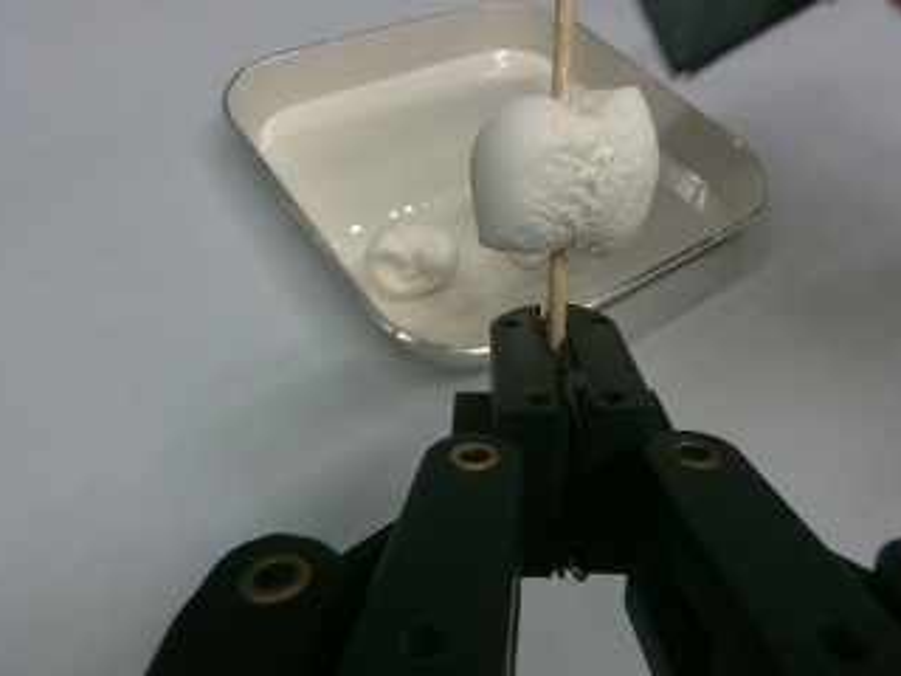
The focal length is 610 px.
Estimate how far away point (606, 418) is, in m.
0.076
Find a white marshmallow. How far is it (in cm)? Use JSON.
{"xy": [567, 170], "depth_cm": 10.0}
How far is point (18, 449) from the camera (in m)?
0.148
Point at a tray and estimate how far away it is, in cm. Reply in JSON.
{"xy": [316, 85], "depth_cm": 23.5}
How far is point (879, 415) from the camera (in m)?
0.180
